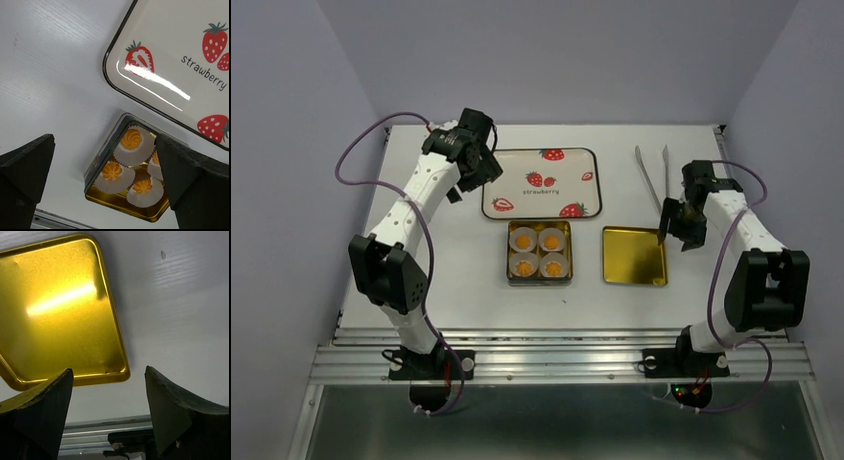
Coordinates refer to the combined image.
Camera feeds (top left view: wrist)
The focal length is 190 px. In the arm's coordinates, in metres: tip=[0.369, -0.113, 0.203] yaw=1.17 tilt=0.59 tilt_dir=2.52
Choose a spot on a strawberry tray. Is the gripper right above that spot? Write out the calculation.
Strawberry tray: at (183, 52)
Where the gripper would land: (93, 93)
Offset right in the picture ≈ 0.157 m
Offset up in the picture ≈ 0.068 m
Picture right, in the arm's axes = (cos(yaw), sin(yaw)) = (cos(1.17), sin(1.17)) = (0.390, 0.921)
Picture up, in the arm's axes = (-sin(yaw), cos(yaw)) = (-0.921, 0.390)
Move = offset right * picture right + offset up * picture up = 0.157 * (0.390, 0.921) + 0.068 * (-0.921, 0.390) = (-0.001, 0.171) m
Goal = tip + move = (0.369, -0.113) + (-0.001, 0.171) = (0.368, 0.058) m
Length of the move = sqrt((-0.001)^2 + 0.171^2) = 0.171 m
Lined up (within 0.02 m)? 0.171 >= 0.02, so no
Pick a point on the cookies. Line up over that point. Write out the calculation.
Cookies: at (131, 139)
Where the gripper would land: (93, 93)
Offset right in the picture ≈ 0.067 m
Offset up in the picture ≈ -0.088 m
Picture right, in the arm's axes = (cos(yaw), sin(yaw)) = (cos(1.17), sin(1.17)) = (0.390, 0.921)
Picture up, in the arm's axes = (-sin(yaw), cos(yaw)) = (-0.921, 0.390)
Move = offset right * picture right + offset up * picture up = 0.067 * (0.390, 0.921) + (-0.088) * (-0.921, 0.390) = (0.107, 0.027) m
Goal = tip + move = (0.369, -0.113) + (0.107, 0.027) = (0.476, -0.086) m
Length of the move = sqrt(0.107^2 + 0.027^2) = 0.110 m
Lined up before moving (within 0.02 m)? 0.110 >= 0.02, so no
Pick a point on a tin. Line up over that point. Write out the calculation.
Tin: at (99, 160)
Where the gripper would land: (93, 93)
Offset right in the picture ≈ 0.006 m
Offset up in the picture ≈ -0.120 m
Picture right, in the arm's axes = (cos(yaw), sin(yaw)) = (cos(1.17), sin(1.17)) = (0.390, 0.921)
Picture up, in the arm's axes = (-sin(yaw), cos(yaw)) = (-0.921, 0.390)
Move = offset right * picture right + offset up * picture up = 0.006 * (0.390, 0.921) + (-0.120) * (-0.921, 0.390) = (0.113, -0.041) m
Goal = tip + move = (0.369, -0.113) + (0.113, -0.041) = (0.482, -0.154) m
Length of the move = sqrt(0.113^2 + (-0.041)^2) = 0.120 m
Lined up before moving (within 0.02 m)? 0.120 >= 0.02, so no
